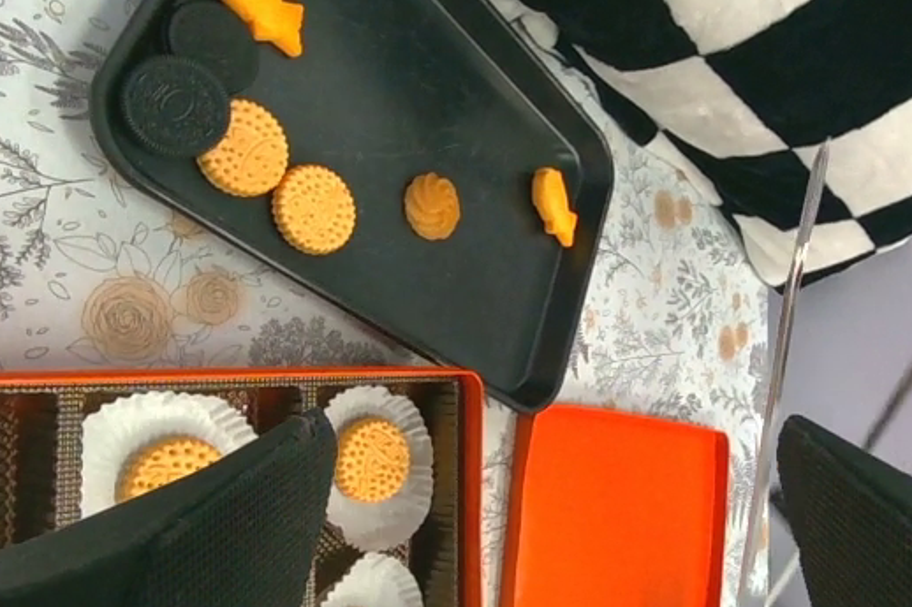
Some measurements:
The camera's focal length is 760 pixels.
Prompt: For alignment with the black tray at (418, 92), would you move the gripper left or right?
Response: left

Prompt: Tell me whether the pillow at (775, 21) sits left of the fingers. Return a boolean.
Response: false

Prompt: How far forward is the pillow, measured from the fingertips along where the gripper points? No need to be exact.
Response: around 38 centimeters

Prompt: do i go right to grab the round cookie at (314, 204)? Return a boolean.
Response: false

